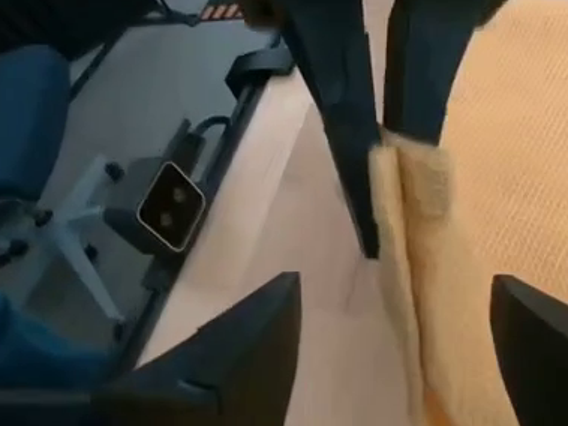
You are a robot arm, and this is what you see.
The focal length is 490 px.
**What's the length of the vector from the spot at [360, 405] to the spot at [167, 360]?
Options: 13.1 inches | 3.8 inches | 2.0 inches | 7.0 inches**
7.0 inches

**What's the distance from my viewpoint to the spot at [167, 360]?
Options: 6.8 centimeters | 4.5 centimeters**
6.8 centimeters

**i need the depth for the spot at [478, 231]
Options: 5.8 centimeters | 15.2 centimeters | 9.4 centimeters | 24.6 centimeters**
24.6 centimeters

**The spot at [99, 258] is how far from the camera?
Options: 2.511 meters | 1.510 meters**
1.510 meters

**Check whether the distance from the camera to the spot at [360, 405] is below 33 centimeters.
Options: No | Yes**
Yes

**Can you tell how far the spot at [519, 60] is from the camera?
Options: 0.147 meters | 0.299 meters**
0.299 meters

